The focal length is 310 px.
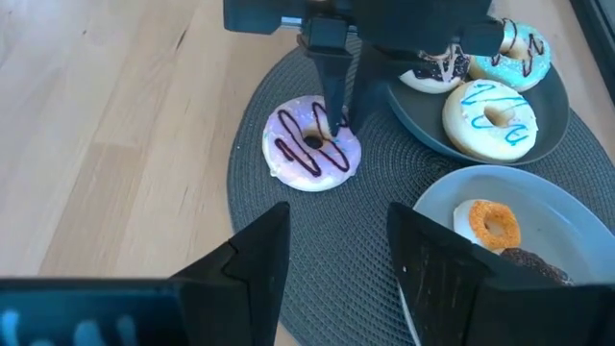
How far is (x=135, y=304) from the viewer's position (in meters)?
0.034

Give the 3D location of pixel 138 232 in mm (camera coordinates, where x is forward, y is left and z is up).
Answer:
(226, 123, -44)

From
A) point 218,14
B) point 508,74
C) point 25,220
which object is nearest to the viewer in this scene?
point 25,220

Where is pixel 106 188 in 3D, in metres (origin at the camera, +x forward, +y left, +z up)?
(0.236, 0.153, -0.013)

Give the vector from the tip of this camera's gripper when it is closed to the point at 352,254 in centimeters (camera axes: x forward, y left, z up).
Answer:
(13.0, -2.4, -4.4)

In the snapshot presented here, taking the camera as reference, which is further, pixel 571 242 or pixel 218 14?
pixel 218 14

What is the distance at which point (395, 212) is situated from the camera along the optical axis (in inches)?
3.91

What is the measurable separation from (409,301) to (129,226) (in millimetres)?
211

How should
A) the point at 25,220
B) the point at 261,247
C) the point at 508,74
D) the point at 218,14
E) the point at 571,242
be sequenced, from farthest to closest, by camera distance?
the point at 218,14, the point at 508,74, the point at 571,242, the point at 25,220, the point at 261,247

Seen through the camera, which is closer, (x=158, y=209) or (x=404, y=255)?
(x=404, y=255)

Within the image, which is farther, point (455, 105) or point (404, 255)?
point (455, 105)

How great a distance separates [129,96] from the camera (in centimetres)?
27.2

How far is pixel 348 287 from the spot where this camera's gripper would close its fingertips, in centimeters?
13.8

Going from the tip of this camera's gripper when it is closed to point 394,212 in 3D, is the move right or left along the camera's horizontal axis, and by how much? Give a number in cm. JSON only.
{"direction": "right", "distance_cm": 1.8}

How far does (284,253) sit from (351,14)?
155mm

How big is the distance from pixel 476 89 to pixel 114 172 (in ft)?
1.033

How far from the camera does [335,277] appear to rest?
230 millimetres

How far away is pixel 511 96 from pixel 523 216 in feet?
0.359

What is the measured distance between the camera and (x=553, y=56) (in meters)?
0.369

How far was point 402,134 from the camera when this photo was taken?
0.959 ft

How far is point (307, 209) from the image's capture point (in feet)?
0.819

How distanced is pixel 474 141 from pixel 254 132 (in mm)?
189

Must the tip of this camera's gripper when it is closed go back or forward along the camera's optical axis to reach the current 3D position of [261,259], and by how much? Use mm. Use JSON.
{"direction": "back", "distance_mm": 38}

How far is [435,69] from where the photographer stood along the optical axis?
287 millimetres

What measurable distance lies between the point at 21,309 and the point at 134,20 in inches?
13.80

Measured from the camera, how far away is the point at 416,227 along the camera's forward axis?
0.086 metres

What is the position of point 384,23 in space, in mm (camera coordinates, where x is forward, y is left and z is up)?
(154, -38, 74)
